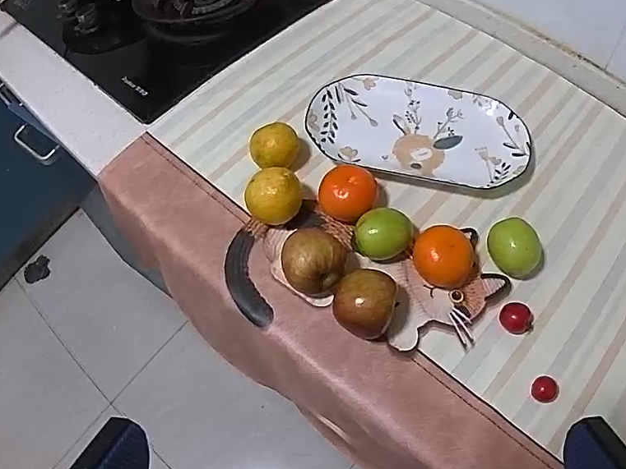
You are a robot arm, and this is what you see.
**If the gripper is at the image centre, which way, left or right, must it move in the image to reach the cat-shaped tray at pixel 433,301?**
Right

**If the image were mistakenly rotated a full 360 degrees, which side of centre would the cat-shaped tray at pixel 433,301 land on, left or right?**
Right

